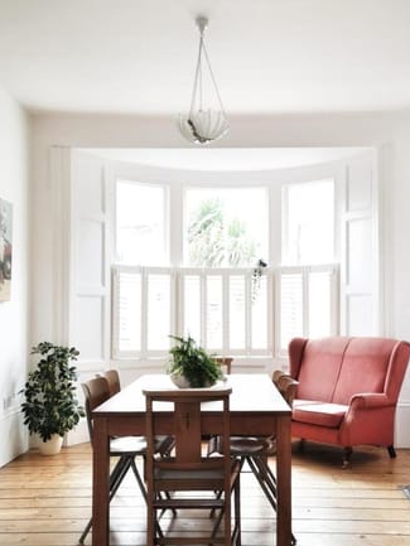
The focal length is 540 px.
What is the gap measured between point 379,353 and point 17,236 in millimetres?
3360

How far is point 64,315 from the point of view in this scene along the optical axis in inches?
202

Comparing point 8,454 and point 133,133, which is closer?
point 8,454

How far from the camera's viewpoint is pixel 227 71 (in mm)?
4281

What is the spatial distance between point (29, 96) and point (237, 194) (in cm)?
236

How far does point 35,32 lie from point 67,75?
2.03ft

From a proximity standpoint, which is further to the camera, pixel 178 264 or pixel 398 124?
pixel 178 264

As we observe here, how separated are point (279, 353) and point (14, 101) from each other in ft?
11.4

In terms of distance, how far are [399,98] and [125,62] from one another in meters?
2.35

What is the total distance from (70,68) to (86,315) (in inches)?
87.4

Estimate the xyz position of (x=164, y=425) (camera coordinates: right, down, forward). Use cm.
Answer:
(-18, 70, 243)

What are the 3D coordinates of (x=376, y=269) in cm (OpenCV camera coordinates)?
(160, -3, 495)

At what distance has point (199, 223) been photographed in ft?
20.1

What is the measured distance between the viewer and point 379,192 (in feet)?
16.4

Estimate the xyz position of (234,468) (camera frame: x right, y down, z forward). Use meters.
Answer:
(0.14, 0.97, 2.59)

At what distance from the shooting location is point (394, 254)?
16.1ft

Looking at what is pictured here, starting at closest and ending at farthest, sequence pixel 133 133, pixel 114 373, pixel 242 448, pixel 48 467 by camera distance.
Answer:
pixel 242 448 < pixel 114 373 < pixel 48 467 < pixel 133 133

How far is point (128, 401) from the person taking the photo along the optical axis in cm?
284

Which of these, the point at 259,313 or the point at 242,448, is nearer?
the point at 242,448

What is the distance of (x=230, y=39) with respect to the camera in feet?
12.5

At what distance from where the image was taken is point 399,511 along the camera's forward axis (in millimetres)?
3184

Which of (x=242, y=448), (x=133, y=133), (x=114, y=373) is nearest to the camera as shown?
(x=242, y=448)

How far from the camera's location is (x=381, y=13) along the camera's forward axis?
343 cm
